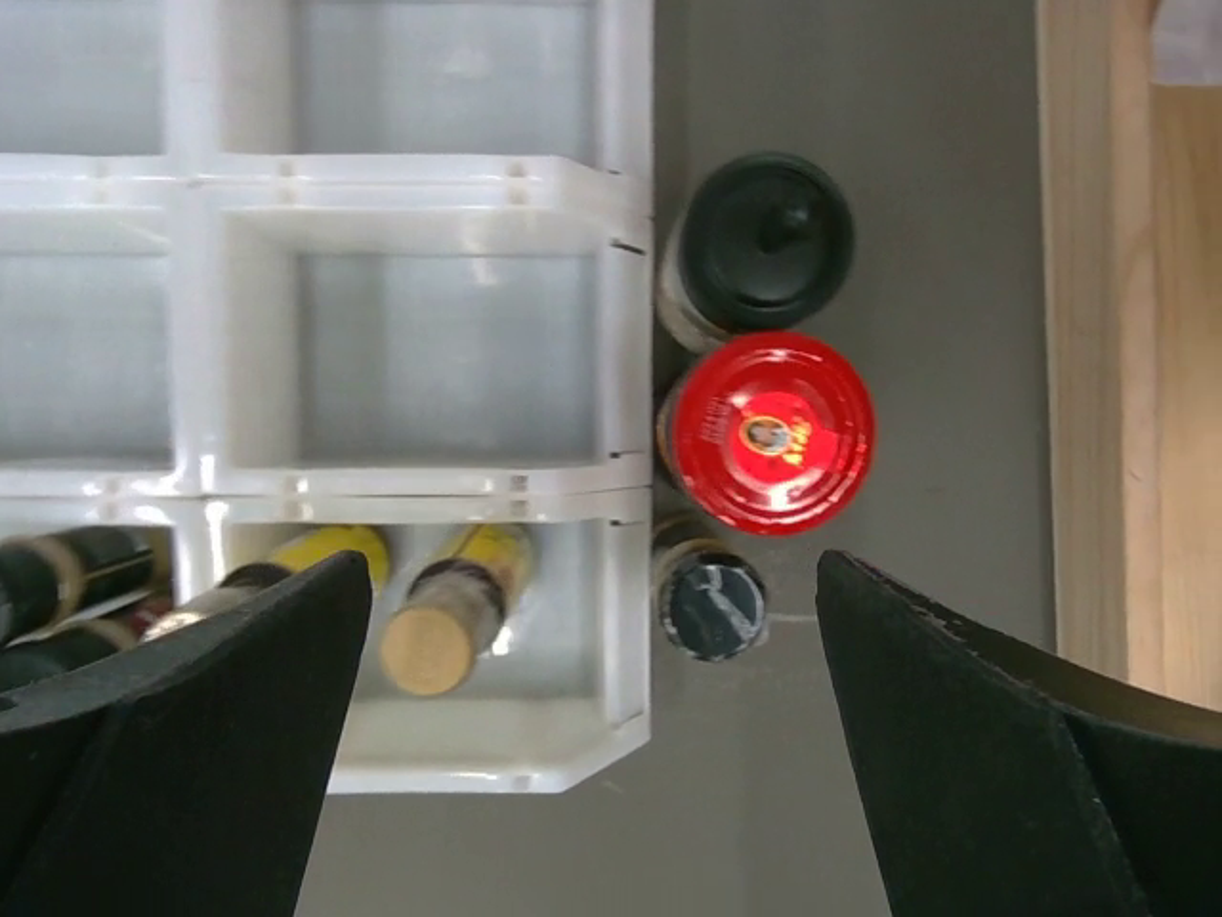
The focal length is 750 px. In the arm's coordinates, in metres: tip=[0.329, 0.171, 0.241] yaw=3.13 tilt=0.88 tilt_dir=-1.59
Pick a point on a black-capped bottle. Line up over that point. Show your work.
Black-capped bottle: at (711, 597)
Going straight down, the gripper lands at: (592, 514)
Error right in the picture ≈ 0.043 m
Error up in the picture ≈ -0.026 m
Picture right, in the arm's axes = (cos(yaw), sin(yaw)) = (cos(3.13), sin(3.13)) = (-1.000, 0.012)
Picture up, in the arm's axes = (-sin(yaw), cos(yaw)) = (-0.012, -1.000)
Move = error right × picture right + error up × picture up = 0.043 × (-1.000, 0.012) + (-0.026) × (-0.012, -1.000) = (-0.043, 0.027) m
New position = tip + move = (0.329, 0.171) + (-0.043, 0.027) = (0.286, 0.198) m
Length of the move = √((-0.043)² + 0.027²) = 0.051 m
Already lined up (within 0.02 m)? 0.051 ≥ 0.02, so no
